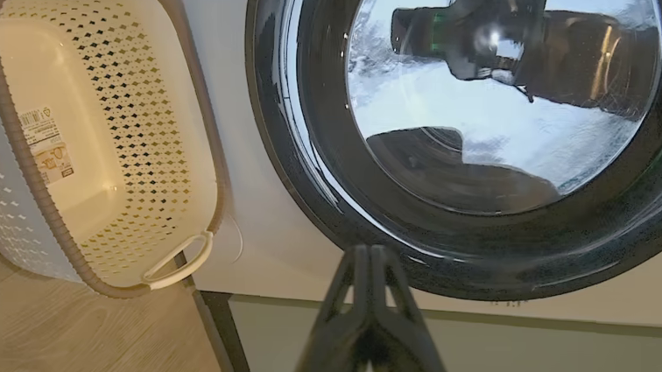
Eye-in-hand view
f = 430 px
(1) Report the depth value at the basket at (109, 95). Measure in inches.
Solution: 21.3 inches.
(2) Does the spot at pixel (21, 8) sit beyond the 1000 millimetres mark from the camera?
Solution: No.
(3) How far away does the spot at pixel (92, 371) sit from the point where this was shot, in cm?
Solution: 54.2 centimetres.
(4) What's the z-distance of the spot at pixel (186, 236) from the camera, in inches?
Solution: 20.4 inches.
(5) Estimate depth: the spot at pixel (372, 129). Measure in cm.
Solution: 48.6 centimetres.
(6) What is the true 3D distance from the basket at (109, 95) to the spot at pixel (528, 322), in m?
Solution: 0.577 metres.
